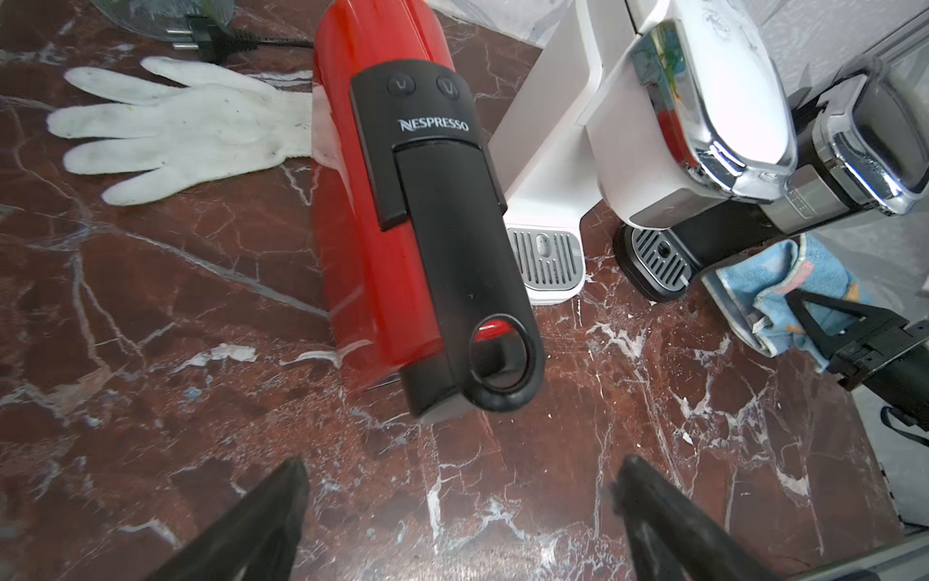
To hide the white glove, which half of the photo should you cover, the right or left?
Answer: Left
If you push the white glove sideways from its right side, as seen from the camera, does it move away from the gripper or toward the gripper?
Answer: Away from the gripper
